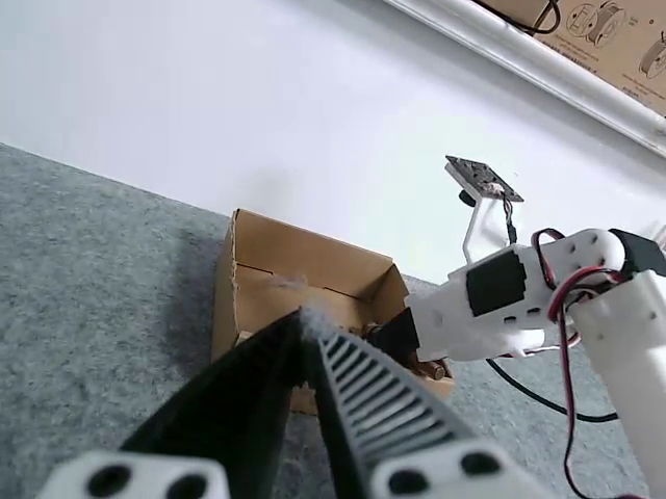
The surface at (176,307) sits 323 millimetres from the camera.
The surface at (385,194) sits 508 millimetres from the camera.
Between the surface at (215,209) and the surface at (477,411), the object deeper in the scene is the surface at (215,209).
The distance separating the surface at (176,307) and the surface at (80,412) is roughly 102 millimetres.
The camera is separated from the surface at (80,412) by 229 millimetres.
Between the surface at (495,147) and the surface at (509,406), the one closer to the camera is the surface at (509,406).
